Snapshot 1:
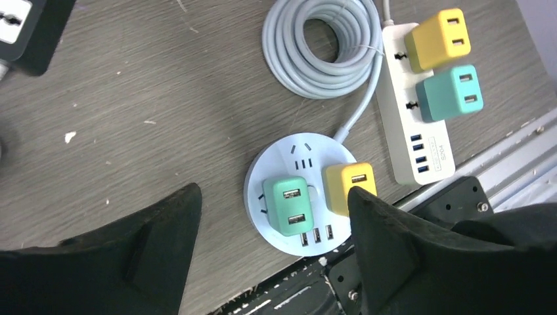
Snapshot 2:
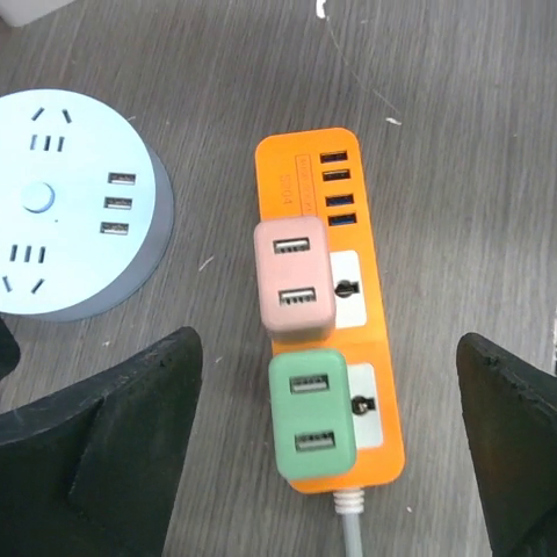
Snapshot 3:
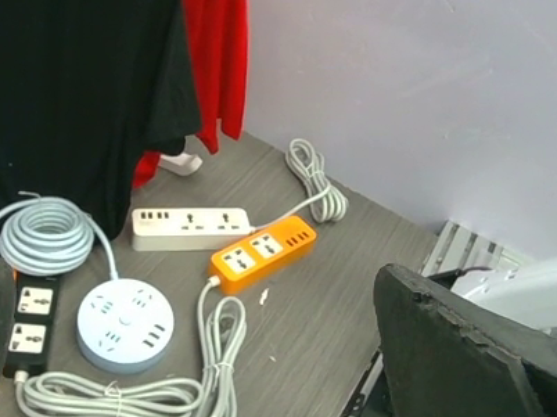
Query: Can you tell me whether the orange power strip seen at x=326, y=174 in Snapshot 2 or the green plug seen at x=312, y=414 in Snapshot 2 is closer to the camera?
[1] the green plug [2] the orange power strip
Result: [1] the green plug
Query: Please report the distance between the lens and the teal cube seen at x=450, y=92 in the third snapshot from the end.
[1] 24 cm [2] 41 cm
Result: [1] 24 cm
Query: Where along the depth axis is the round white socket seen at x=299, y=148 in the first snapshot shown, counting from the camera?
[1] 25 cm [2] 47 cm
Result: [1] 25 cm
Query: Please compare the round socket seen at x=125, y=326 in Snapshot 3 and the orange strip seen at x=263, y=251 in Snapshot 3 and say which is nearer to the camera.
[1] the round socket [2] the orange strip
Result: [1] the round socket
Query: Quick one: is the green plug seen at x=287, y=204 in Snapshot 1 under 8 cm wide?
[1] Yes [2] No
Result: [1] Yes
